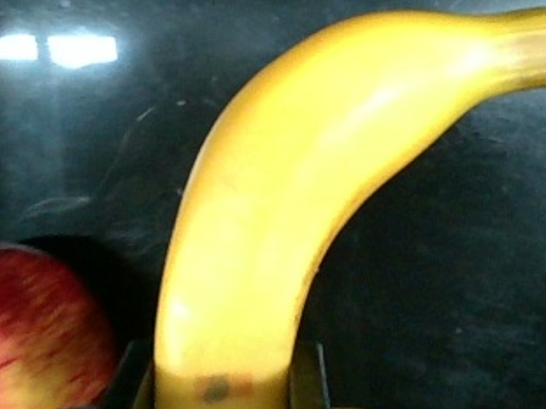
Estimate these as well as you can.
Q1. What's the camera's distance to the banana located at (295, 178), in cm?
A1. 13.7 cm

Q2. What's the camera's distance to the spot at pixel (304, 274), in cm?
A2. 14.6 cm

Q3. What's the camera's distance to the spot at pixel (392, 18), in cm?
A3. 14.3 cm

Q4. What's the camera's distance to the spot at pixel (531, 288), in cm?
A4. 20.8 cm

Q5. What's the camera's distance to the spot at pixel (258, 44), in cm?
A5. 20.2 cm

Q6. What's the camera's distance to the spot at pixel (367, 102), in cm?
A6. 13.8 cm

